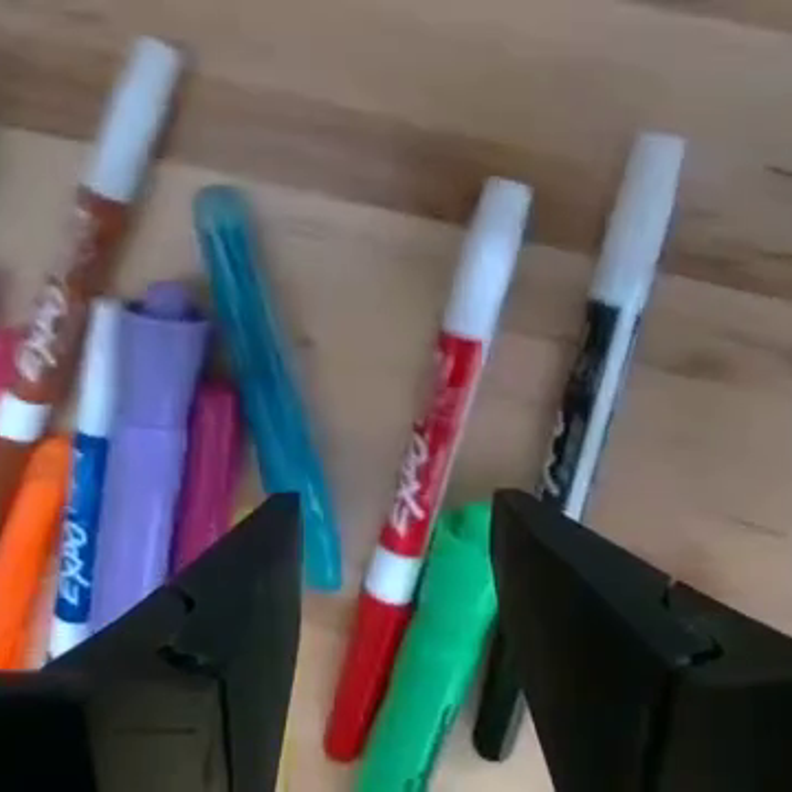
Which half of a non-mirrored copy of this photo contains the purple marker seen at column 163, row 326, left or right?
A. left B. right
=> A
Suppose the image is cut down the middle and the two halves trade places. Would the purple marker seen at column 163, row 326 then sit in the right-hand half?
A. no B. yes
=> B
